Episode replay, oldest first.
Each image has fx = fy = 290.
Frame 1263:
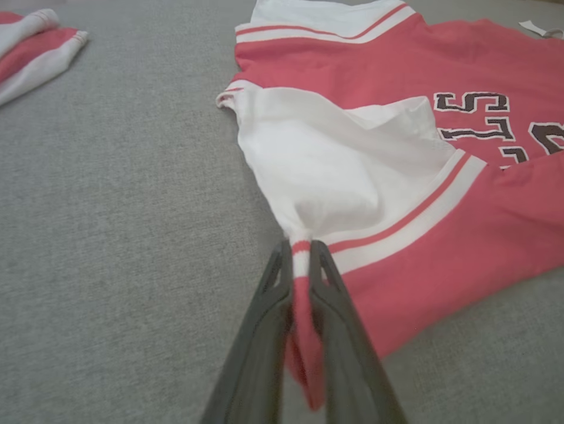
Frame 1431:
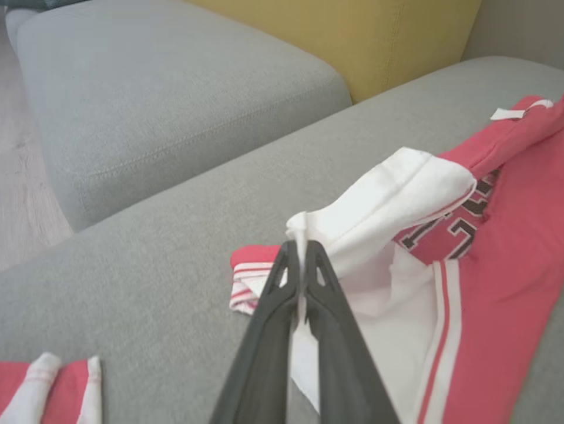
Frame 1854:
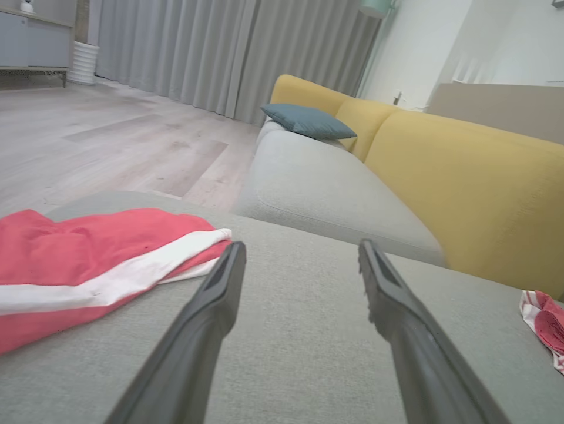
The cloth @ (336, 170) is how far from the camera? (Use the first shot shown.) 145mm
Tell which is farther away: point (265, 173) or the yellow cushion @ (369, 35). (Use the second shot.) The yellow cushion @ (369, 35)
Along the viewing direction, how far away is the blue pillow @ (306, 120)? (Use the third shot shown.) 1716mm
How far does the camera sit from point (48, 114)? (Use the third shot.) 1787mm
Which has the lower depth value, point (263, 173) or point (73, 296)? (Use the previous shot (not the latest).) Point (73, 296)
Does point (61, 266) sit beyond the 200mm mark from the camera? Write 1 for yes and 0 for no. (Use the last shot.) 1
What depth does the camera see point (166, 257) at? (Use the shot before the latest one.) 252mm
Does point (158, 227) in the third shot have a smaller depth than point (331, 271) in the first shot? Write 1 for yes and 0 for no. 0
